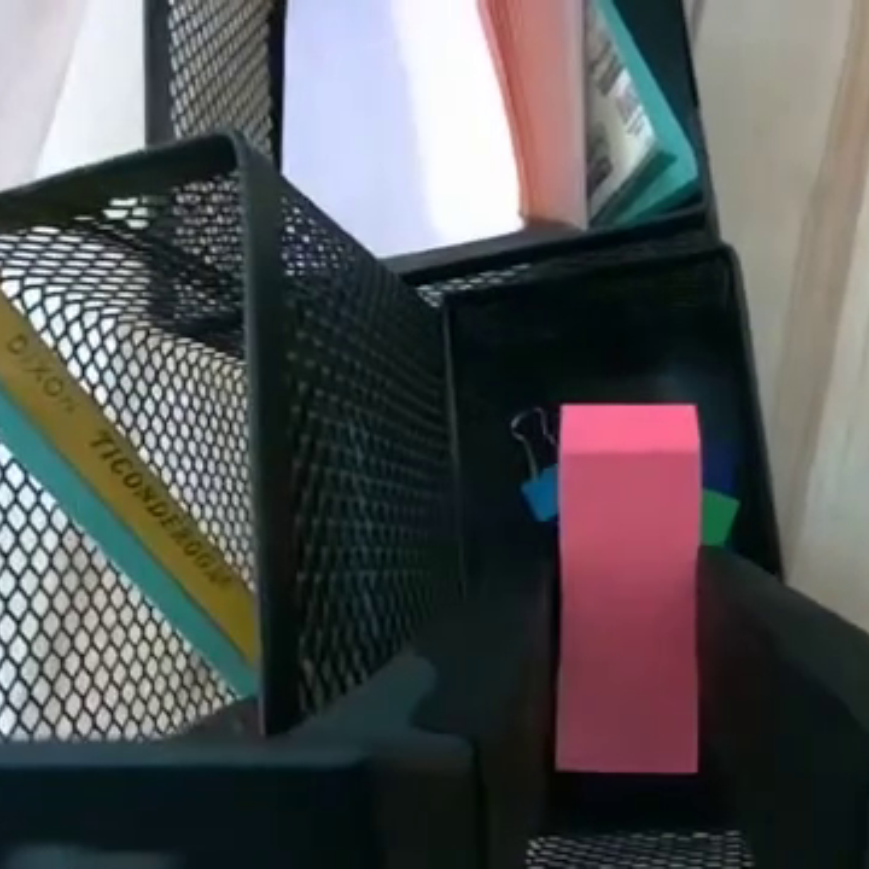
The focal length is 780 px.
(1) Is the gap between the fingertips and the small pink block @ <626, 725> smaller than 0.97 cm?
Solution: No.
